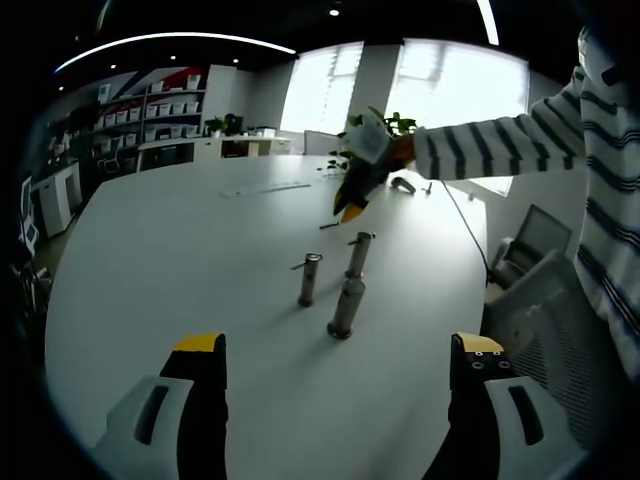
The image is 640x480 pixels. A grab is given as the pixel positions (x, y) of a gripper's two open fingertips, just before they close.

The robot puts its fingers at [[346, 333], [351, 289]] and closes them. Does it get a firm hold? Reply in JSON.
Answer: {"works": true}

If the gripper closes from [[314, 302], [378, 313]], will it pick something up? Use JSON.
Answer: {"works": true}

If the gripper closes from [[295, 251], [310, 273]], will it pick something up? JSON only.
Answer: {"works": false, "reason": "finger_hits_object"}

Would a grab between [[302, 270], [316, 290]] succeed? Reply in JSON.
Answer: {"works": true}

